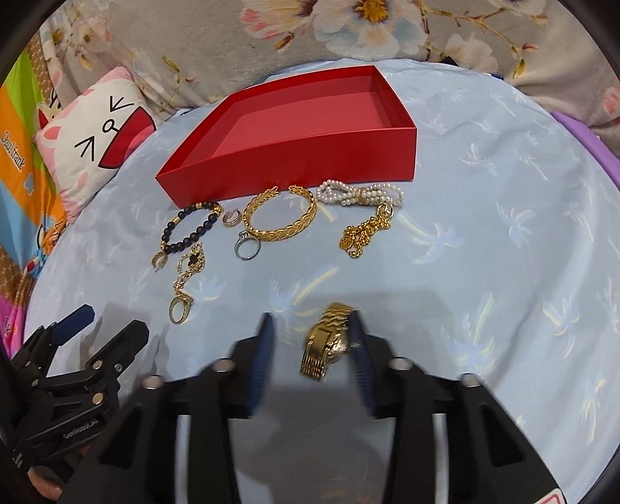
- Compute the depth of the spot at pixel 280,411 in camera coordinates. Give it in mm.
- approximately 107 mm
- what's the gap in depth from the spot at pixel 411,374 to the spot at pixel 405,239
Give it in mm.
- approximately 80 mm
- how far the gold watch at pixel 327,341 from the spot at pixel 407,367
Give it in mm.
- approximately 50 mm
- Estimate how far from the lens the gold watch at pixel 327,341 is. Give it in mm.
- approximately 117 mm
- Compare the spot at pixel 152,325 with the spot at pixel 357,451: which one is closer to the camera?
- the spot at pixel 357,451
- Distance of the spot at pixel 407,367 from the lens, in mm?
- approximately 75 mm
